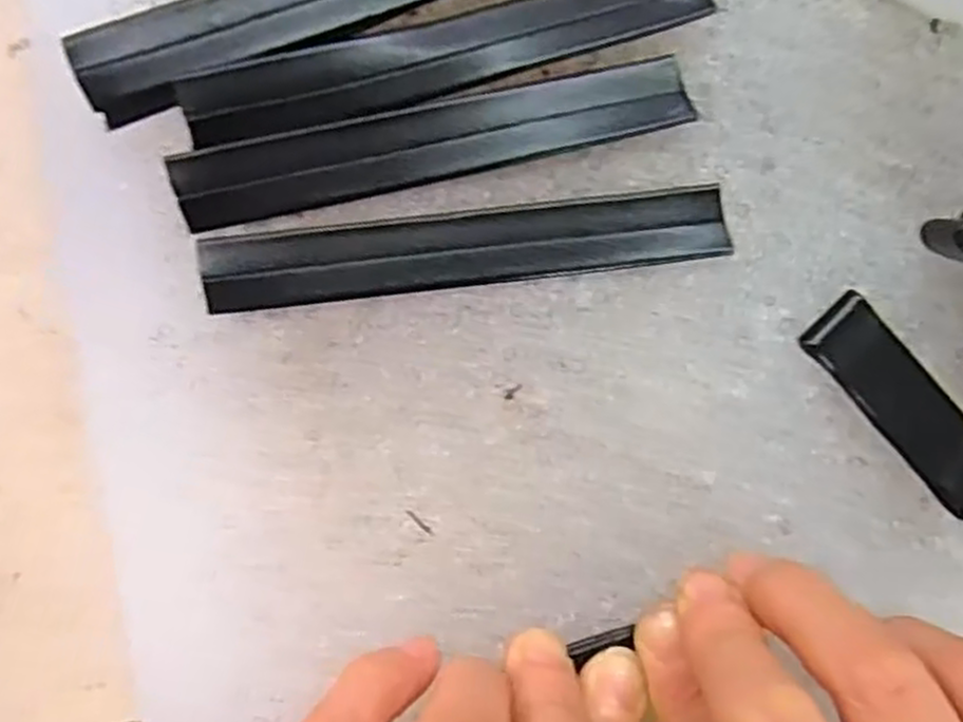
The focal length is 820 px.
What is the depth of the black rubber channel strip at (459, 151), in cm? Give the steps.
Opposite edges: (177, 195), (687, 94)
Actual size ≈ 11.5 cm
Apparent size = √((687 − 177)² + (195 − 94)²) = 520 px
Depth = focal length × actual size ÷ apparent size = 820 × 11.5 ÷ 520 = 18.1 cm
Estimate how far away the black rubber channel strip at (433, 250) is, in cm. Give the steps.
Opposite edges: (201, 277), (725, 223)
Actual size ≈ 11.7 cm
Apparent size = √((725 − 201)² + (277 − 223)²) = 527 px
Depth = focal length × actual size ÷ apparent size = 820 × 11.7 ÷ 527 = 18.2 cm
